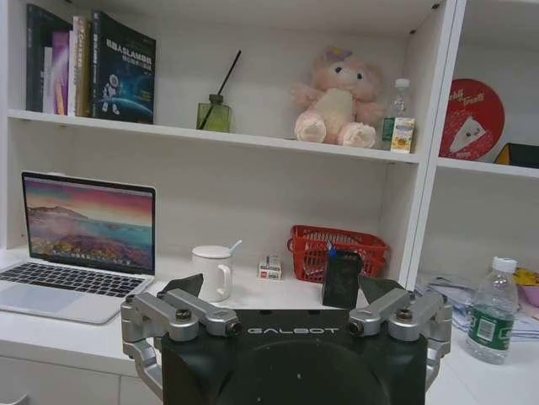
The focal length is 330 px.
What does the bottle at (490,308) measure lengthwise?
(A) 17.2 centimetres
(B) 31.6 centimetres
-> A
